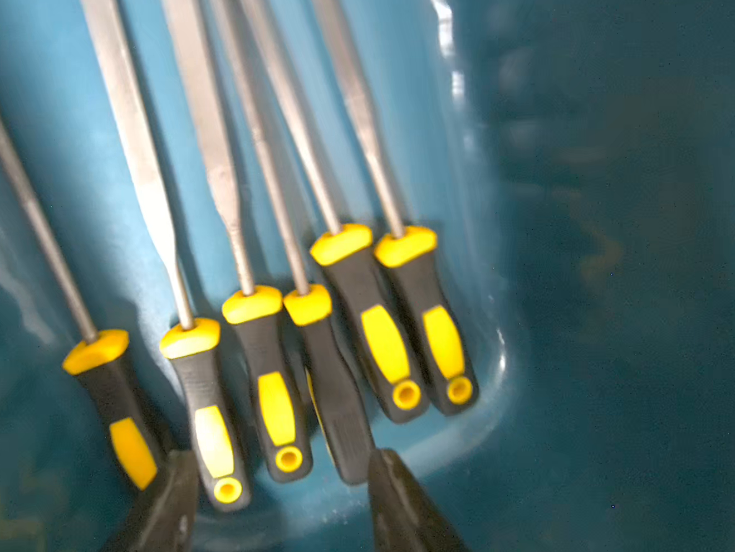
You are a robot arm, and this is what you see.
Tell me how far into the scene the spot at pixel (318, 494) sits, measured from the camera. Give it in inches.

About 5.3in from the camera.

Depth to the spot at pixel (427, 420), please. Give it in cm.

Depth: 13.8cm.

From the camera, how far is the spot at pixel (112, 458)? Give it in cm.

Estimated at 10.2cm.

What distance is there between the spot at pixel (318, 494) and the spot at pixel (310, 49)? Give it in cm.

13.4cm or so.

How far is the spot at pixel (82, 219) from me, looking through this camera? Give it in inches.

About 3.4in from the camera.

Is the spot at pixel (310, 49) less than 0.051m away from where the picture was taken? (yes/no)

No.

